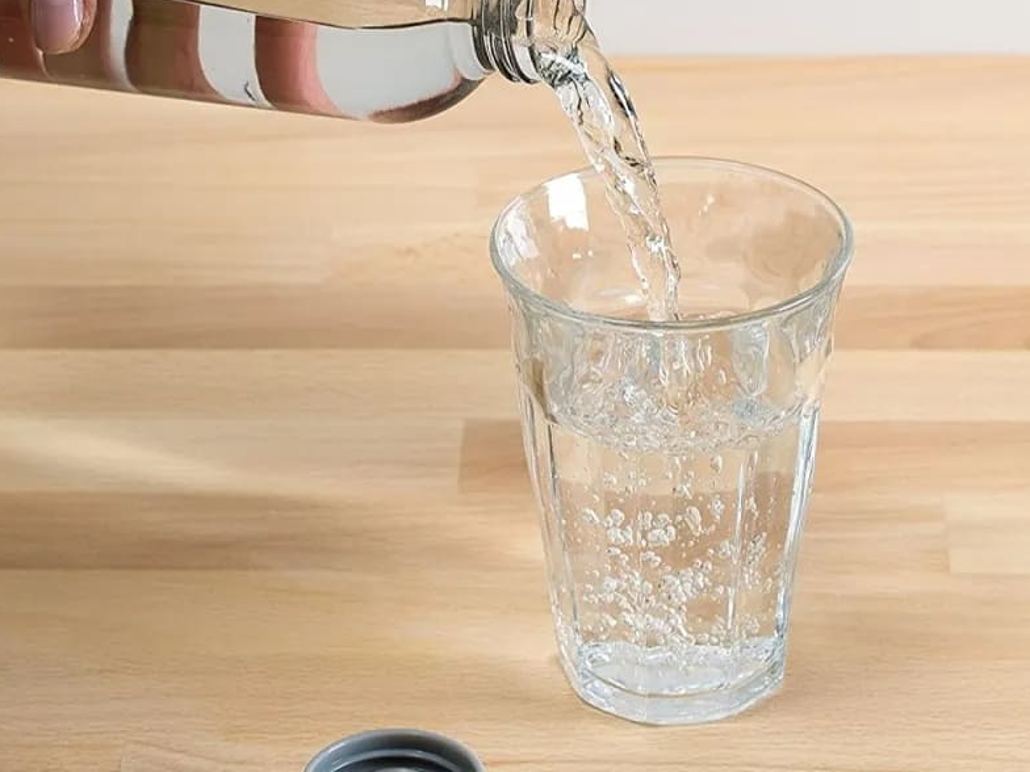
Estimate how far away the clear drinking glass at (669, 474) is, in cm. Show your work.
Endpoints: (662, 156), (662, 724)
Actual size ≈ 14.5 cm
Apparent size = 724 − 156 = 568 px
Focal length ≈ 4160 px
Distance from the camera = focal length × actual size ÷ apparent size = 4160 × 14.5 ÷ 568 = 106.2 cm
